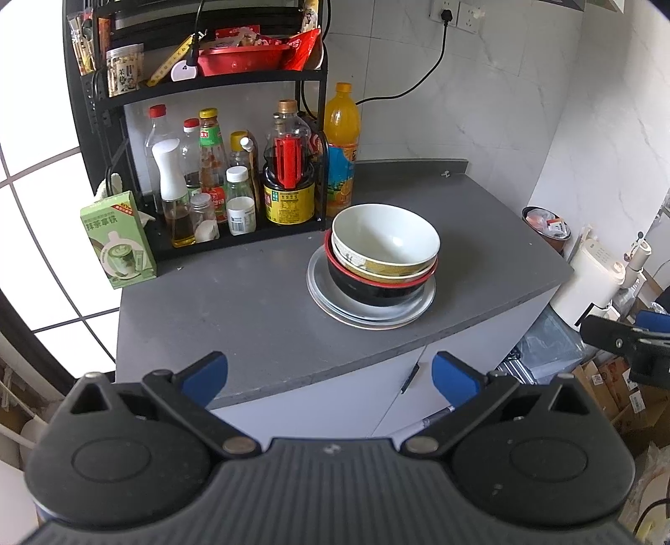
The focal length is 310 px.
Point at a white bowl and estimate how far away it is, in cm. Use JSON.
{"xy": [382, 239], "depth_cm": 50.0}
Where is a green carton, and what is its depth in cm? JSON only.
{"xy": [112, 226], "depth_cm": 40.2}
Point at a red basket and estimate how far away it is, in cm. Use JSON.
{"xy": [215, 61], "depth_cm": 38.6}
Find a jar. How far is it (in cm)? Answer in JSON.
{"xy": [203, 214], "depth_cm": 52.6}
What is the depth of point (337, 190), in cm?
62.8
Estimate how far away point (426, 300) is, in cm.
46.4
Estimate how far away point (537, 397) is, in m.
0.08
